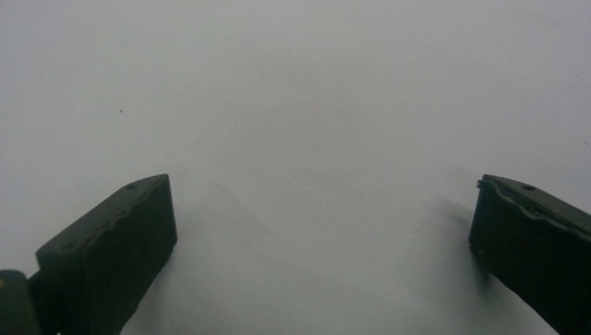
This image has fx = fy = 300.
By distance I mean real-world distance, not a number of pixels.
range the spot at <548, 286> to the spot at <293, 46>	11.9 cm
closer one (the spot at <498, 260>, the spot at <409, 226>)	The spot at <498, 260>
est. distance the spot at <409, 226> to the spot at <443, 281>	1.9 cm
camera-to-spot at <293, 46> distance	13.4 cm
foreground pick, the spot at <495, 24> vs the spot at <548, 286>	The spot at <548, 286>
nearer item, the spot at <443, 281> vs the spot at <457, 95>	The spot at <443, 281>
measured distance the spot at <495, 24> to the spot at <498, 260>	11.8 cm
